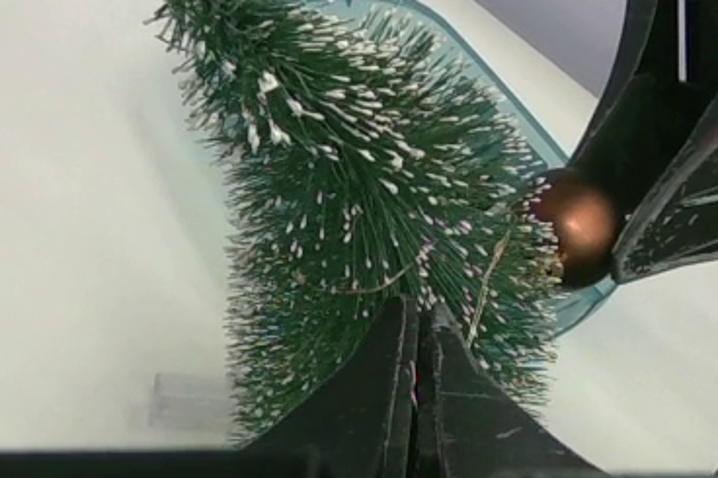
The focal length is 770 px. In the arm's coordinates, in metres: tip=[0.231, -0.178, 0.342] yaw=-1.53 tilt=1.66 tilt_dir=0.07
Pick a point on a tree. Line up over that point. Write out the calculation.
Tree: at (381, 172)
Going straight down, the gripper lands: below the picture
Gap right in the picture: about -0.013 m
Gap up in the picture: about 0.020 m
Picture right, in the arm's axes = (cos(yaw), sin(yaw)) = (cos(-1.53), sin(-1.53)) = (0.041, -0.999)
Picture up, in the arm's axes = (-sin(yaw), cos(yaw)) = (0.999, 0.041)
Move = gap right * picture right + gap up * picture up = -0.013 * (0.041, -0.999) + 0.020 * (0.999, 0.041) = (0.019, 0.014) m
Target = tip + move = (0.231, -0.178) + (0.019, 0.014) = (0.250, -0.164) m
Distance to move = sqrt(0.019^2 + 0.014^2) = 0.024 m
Lined up before moving (within 0.02 m)? 0.024 >= 0.02, so no
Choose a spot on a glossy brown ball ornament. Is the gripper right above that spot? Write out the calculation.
Glossy brown ball ornament: at (584, 217)
Going straight down, the gripper lands: below the picture
Gap right in the picture: about 0.076 m
Gap up in the picture: about 0.101 m
Picture right, in the arm's axes = (cos(yaw), sin(yaw)) = (cos(-1.53), sin(-1.53)) = (0.041, -0.999)
Picture up, in the arm's axes = (-sin(yaw), cos(yaw)) = (0.999, 0.041)
Move = gap right * picture right + gap up * picture up = 0.076 * (0.041, -0.999) + 0.101 * (0.999, 0.041) = (0.104, -0.072) m
Target = tip + move = (0.231, -0.178) + (0.104, -0.072) = (0.335, -0.250) m
Distance to move = sqrt(0.104^2 + (-0.072)^2) = 0.126 m
Lined up (within 0.02 m)? 0.126 >= 0.02, so no
